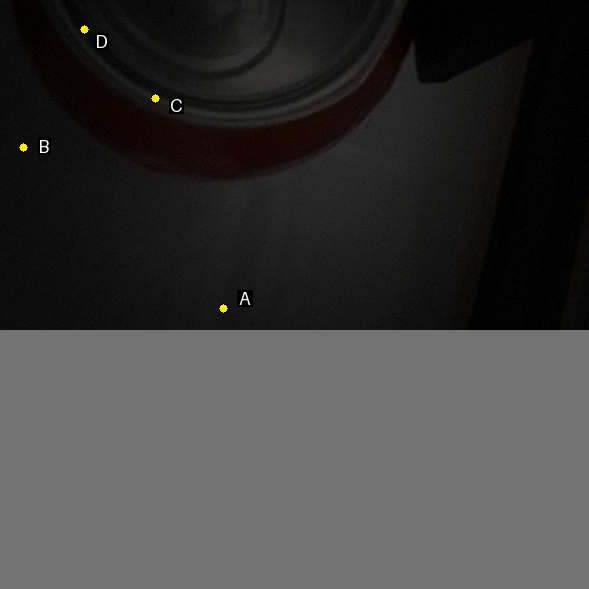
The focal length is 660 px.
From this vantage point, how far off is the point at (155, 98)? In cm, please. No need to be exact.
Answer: Approx. 9 centimeters.
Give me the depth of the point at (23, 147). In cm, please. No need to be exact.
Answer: Approx. 19 centimeters.
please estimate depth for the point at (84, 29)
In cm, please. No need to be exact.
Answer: Approx. 9 centimeters.
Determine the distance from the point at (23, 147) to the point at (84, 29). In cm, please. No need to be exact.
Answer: Approx. 11 centimeters.
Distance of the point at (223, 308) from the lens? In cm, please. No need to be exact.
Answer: Approx. 20 centimeters.
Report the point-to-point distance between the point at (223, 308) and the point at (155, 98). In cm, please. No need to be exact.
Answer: Approx. 12 centimeters.
